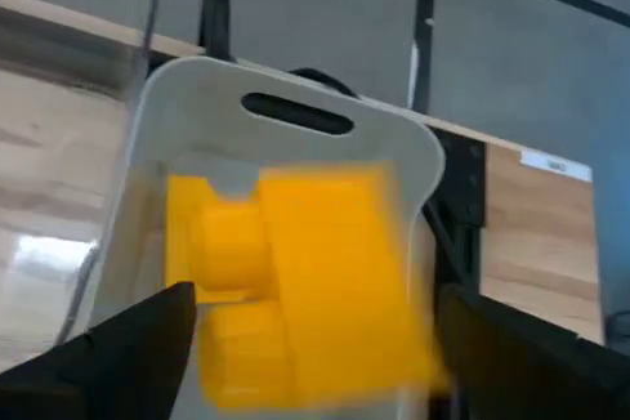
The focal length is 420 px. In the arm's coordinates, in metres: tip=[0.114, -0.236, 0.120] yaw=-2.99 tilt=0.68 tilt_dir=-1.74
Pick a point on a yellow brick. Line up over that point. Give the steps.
Yellow brick: pixel (299, 289)
Going straight down, the gripper lands at: (305, 304)
Gap right in the picture ≈ -0.001 m
Gap up in the picture ≈ 0.004 m
Picture right, in the arm's axes = (cos(yaw), sin(yaw)) = (cos(-2.99), sin(-2.99)) = (-0.989, -0.151)
Picture up, in the arm's axes = (-sin(yaw), cos(yaw)) = (0.151, -0.989)
Move = gap right × picture right + gap up × picture up = -0.001 × (-0.989, -0.151) + 0.004 × (0.151, -0.989) = (0.002, -0.004) m
Goal = tip + move = (0.114, -0.236) + (0.002, -0.004) = (0.116, -0.240) m
Length of the move = √(0.002² + (-0.004)²) = 0.004 m
Lined up already (within 0.02 m)? 0.004 < 0.02, so yes
